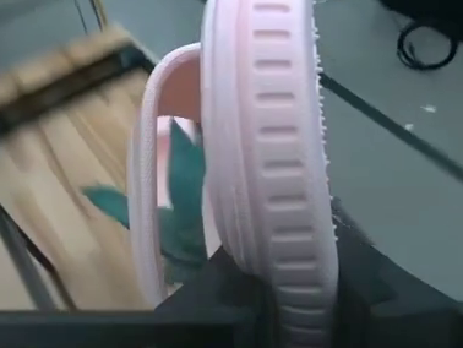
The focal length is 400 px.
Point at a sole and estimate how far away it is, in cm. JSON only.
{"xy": [282, 251], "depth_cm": 7.0}
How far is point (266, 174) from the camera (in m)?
0.069
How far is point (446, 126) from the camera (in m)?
1.929
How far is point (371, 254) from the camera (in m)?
0.077
